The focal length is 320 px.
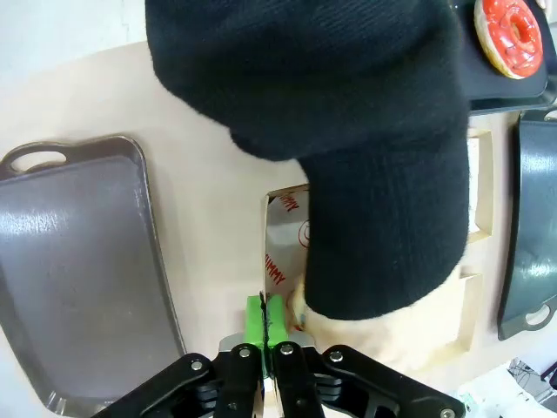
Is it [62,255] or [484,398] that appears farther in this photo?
[484,398]

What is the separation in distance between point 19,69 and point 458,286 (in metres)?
0.672

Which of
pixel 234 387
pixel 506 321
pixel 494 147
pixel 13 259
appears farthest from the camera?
pixel 506 321

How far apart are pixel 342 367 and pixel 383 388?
1.7 centimetres

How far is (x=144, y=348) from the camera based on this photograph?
1.194 ft

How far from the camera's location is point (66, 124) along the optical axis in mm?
299

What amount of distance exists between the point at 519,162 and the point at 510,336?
320 mm

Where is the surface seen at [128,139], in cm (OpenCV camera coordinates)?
(-14.4, -7.5, 28.7)

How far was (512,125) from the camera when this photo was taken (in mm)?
361

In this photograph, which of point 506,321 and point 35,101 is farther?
point 506,321

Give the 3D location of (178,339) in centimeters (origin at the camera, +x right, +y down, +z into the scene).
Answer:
(-11.9, 15.6, 36.6)

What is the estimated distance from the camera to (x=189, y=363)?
0.311 feet

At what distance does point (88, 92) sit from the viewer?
0.972ft

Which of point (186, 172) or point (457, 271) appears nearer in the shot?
point (186, 172)

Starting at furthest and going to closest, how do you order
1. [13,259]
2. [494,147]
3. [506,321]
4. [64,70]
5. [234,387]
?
[506,321], [494,147], [13,259], [64,70], [234,387]

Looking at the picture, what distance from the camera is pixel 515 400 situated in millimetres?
512

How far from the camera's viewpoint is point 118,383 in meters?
0.372

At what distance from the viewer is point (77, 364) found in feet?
1.178

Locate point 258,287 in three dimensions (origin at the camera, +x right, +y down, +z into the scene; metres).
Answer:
(-0.017, 0.086, 0.369)

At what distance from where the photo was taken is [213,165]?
1.093 feet

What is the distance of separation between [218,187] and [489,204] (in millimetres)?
373

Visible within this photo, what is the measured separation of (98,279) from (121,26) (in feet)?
0.984

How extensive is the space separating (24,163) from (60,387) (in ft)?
1.140
